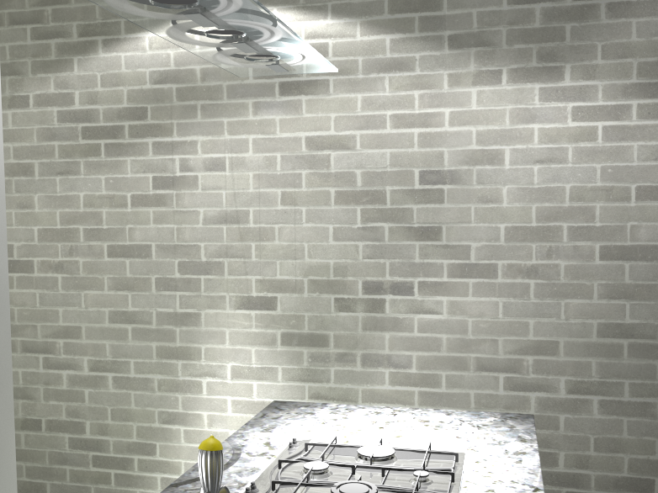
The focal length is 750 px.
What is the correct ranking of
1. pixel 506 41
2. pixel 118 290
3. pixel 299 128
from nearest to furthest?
pixel 506 41 → pixel 299 128 → pixel 118 290

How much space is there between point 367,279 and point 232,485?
187 centimetres

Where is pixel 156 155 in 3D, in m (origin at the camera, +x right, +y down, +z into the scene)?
(-0.88, -0.46, 3.81)

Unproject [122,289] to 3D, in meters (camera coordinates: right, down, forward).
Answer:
(-1.08, 0.23, 3.89)

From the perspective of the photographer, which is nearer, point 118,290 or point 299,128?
point 299,128

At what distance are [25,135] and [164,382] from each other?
1507mm

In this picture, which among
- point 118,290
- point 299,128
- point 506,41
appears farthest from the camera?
point 118,290

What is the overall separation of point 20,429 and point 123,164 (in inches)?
62.3

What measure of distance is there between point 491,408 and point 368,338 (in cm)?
66

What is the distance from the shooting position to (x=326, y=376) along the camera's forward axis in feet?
12.0

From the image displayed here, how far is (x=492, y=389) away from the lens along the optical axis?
3472 millimetres

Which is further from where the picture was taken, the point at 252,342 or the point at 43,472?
the point at 43,472

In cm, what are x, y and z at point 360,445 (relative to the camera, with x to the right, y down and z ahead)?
(9, 56, 208)

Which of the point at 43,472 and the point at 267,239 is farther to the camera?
the point at 43,472

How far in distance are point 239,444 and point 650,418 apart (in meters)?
2.07

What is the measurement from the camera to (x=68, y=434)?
13.1ft

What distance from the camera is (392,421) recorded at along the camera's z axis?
7.80 ft

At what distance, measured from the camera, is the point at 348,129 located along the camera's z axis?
3.58m

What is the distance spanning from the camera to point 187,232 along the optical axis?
379cm

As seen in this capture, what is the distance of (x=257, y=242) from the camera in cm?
371

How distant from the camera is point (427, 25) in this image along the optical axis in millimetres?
3472

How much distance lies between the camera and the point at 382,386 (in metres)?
3.59

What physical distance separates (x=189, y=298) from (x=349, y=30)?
60.4 inches
